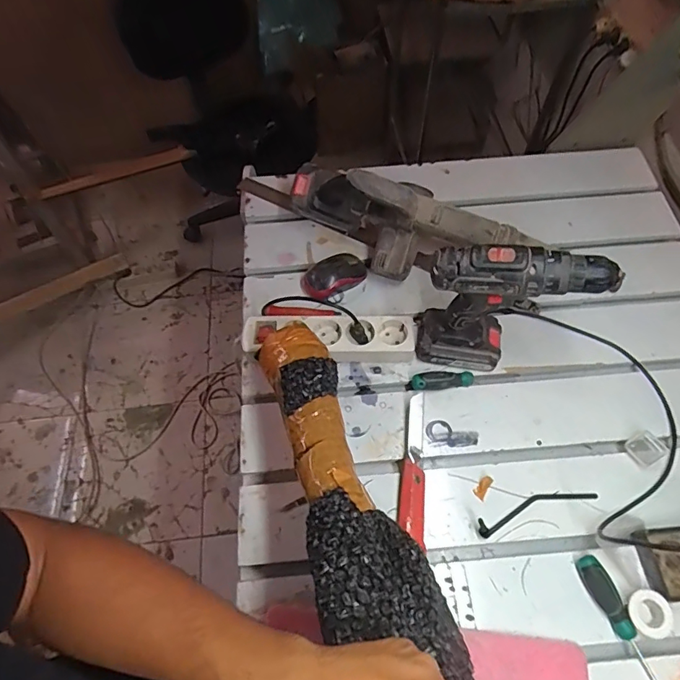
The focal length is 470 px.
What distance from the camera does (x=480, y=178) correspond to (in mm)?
788

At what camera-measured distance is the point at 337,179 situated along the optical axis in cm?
63.9

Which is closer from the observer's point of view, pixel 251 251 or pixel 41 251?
pixel 251 251

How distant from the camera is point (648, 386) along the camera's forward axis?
623 millimetres

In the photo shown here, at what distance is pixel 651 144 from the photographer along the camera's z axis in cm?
93.2

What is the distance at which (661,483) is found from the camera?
56.3cm

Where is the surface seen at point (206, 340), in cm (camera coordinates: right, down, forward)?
(-44.0, 0.2, 156.9)

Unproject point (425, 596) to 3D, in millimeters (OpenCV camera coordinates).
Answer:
(73, 220, 411)

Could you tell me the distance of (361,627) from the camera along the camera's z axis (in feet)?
1.160

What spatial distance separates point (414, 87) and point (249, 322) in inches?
48.37

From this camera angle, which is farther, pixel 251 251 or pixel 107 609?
pixel 251 251

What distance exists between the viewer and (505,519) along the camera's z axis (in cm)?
55.7

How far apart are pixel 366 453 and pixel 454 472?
4.34 inches

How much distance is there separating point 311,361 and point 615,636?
43.0cm

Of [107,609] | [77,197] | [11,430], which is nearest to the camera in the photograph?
[107,609]

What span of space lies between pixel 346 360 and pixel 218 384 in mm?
953

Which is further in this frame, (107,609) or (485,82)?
(485,82)

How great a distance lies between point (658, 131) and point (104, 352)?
1.597 meters

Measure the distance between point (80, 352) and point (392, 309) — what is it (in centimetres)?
126.6

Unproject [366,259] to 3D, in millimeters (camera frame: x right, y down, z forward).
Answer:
(42, -127, 738)

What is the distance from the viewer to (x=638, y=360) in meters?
0.642

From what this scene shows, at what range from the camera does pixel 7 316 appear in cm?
157.5

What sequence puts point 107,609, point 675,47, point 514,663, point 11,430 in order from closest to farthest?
point 107,609 < point 514,663 < point 675,47 < point 11,430
